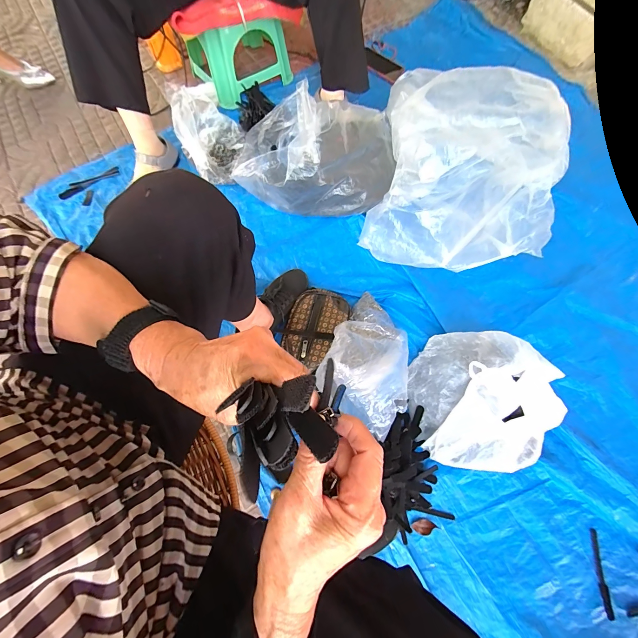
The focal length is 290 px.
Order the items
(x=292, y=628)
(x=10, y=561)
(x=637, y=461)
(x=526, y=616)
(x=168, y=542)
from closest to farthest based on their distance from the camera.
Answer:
(x=10, y=561)
(x=292, y=628)
(x=168, y=542)
(x=526, y=616)
(x=637, y=461)

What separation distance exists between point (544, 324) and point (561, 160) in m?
0.403

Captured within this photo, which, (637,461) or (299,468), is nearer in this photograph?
(299,468)

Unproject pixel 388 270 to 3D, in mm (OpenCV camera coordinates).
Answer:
(187, -130, 783)

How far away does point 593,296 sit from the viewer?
2.388 feet

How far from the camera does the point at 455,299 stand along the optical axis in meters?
0.754

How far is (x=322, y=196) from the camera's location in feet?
2.459

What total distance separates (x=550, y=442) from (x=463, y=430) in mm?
229

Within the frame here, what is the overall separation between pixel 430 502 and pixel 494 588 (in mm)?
185

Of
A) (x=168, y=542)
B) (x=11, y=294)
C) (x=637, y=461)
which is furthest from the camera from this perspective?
(x=637, y=461)

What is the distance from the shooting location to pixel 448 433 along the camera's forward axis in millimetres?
608

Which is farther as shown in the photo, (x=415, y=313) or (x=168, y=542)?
(x=415, y=313)

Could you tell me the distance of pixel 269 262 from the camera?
0.779 metres

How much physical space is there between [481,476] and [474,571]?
0.176 meters

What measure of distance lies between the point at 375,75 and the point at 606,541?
53.66 inches

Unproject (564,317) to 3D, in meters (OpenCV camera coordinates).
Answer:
(0.608, -0.003, 0.719)

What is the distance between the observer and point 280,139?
0.788 metres

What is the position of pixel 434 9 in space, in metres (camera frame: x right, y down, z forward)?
(0.391, -1.049, 0.987)

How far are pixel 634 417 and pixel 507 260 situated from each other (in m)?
0.448

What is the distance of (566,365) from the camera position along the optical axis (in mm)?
704

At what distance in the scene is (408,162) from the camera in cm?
64.2

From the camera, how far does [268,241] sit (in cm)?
79.4

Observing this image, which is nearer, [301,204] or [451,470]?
[451,470]
